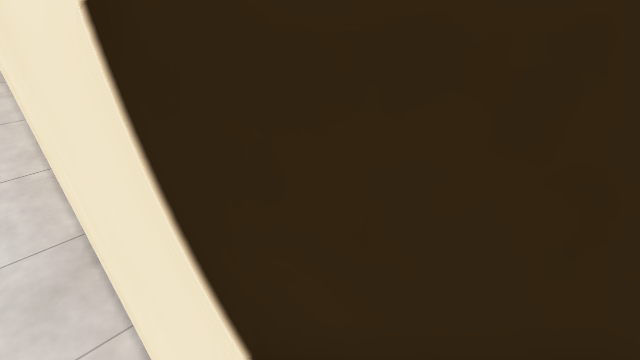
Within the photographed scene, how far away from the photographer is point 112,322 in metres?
1.319

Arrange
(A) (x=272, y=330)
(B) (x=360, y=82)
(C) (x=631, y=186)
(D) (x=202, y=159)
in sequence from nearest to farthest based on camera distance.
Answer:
(C) (x=631, y=186)
(B) (x=360, y=82)
(D) (x=202, y=159)
(A) (x=272, y=330)

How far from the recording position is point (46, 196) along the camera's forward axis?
5.631ft

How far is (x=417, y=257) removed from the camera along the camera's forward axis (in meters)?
0.142

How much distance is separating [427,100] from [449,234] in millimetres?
54

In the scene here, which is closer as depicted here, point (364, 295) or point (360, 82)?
point (360, 82)

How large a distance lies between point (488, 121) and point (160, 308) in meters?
0.100

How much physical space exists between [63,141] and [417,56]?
102 millimetres

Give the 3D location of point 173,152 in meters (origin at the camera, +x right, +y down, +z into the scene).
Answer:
(-0.164, -0.031, 0.346)

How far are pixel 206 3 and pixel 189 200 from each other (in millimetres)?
242

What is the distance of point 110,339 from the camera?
1272 millimetres

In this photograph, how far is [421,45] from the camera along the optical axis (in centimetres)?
10.4

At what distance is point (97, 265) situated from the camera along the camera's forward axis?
148.6 cm

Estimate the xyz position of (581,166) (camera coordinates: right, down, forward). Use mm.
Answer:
(72, -4, 85)

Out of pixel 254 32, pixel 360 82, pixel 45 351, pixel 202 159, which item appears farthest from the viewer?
pixel 45 351

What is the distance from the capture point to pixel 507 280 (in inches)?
4.48

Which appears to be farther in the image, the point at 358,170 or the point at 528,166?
the point at 358,170

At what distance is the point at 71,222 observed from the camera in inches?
64.08

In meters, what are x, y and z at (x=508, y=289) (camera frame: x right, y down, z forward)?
(0.070, 0.041, 0.115)

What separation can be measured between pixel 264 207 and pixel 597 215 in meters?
0.190

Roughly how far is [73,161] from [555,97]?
11.6 cm

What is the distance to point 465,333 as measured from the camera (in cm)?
13.8
